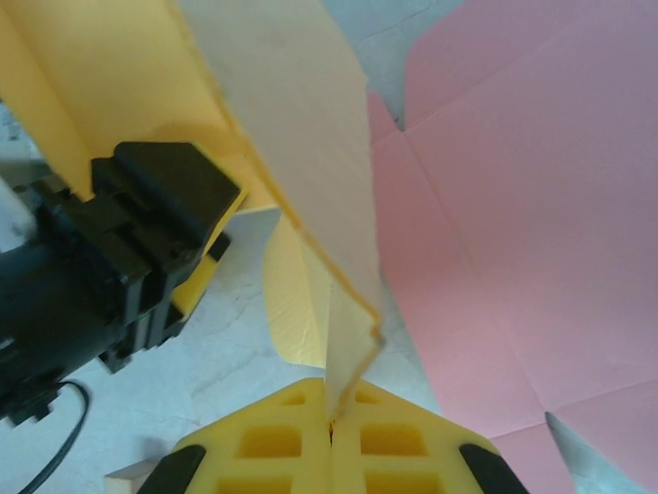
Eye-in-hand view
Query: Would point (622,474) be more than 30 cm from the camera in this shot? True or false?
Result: False
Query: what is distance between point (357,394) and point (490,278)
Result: Around 12.2 cm
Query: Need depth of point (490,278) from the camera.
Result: Around 18.0 cm
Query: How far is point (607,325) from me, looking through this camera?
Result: Around 15.6 cm
